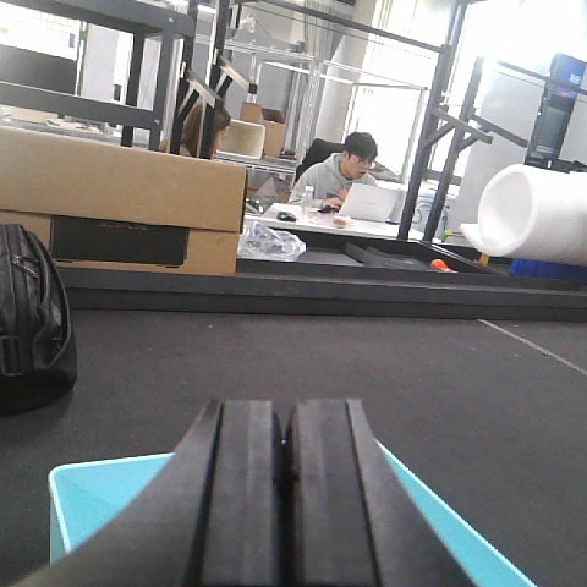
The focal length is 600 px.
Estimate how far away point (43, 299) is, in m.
0.755
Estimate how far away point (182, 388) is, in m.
0.825
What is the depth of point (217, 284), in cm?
117.2
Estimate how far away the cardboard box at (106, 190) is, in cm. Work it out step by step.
True size ≈ 23.0 cm
Endpoints: (94, 267), (113, 146)
Size in pixels = √((113 − 94)² + (267 − 146)²) = 122 px
Depth = focal length × true size ÷ size in pixels = 600 × 23.0 ÷ 122 = 113.1 cm
